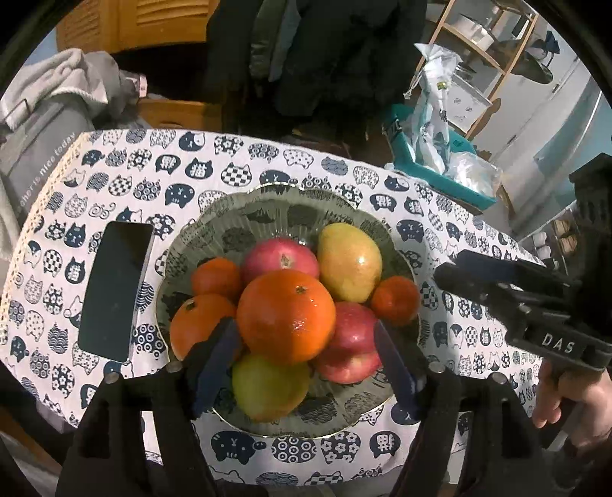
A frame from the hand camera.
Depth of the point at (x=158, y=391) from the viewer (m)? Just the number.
0.057
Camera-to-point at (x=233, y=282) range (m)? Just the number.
0.196
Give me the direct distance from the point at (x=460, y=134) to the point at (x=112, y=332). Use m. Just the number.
1.005
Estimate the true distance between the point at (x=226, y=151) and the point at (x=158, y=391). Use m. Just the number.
0.298
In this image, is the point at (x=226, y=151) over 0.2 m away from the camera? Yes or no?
yes
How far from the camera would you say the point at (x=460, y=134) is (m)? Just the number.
0.608
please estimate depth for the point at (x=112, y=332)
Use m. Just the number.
0.170
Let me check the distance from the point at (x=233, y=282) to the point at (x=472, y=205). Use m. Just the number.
0.637
